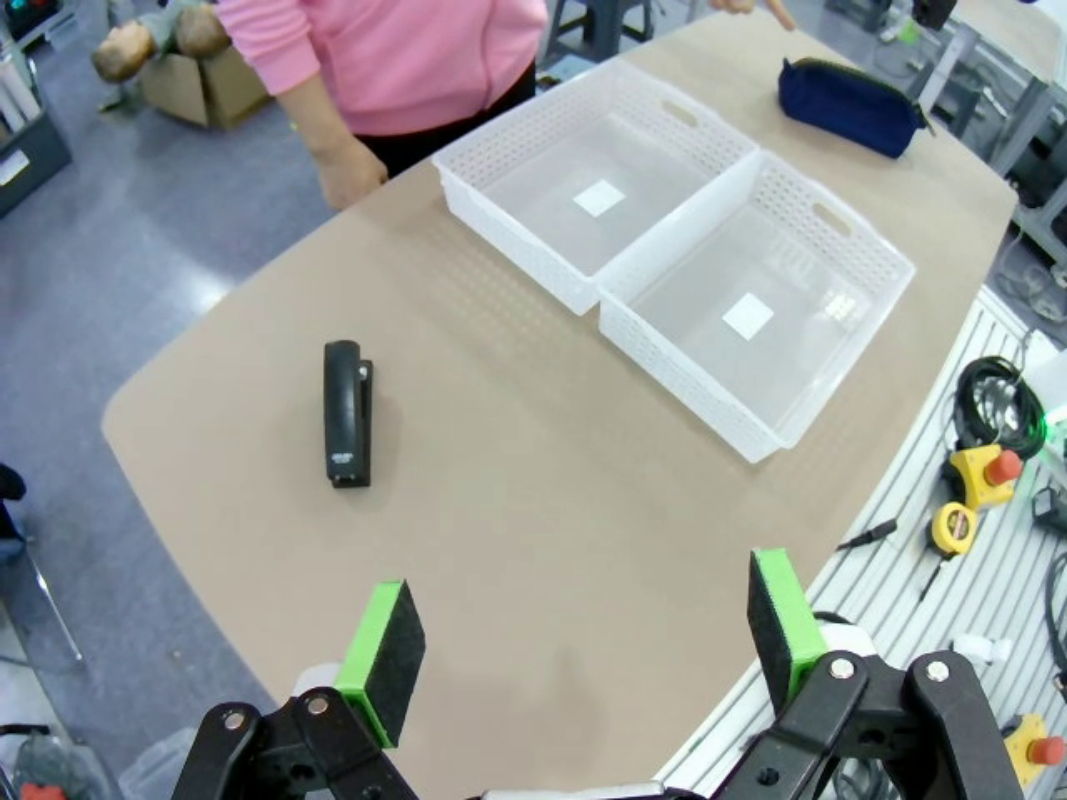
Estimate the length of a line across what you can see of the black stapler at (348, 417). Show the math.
Real size ≈ 12.1 cm
Edges: (348, 340), (348, 487)
Size in pixels = 487 - 340 = 147 px
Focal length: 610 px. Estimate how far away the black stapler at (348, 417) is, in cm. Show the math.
Distance = focal length × real size / size in pixels = 610 × 12.1 / 147 = 50.2 cm
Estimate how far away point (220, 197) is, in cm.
180.5
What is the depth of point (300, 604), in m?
0.451
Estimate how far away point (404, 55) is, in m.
0.647
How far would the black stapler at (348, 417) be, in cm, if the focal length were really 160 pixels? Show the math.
Distance = focal length × real size / size in pixels = 160 × 12.1 / 147 = 13.2 cm
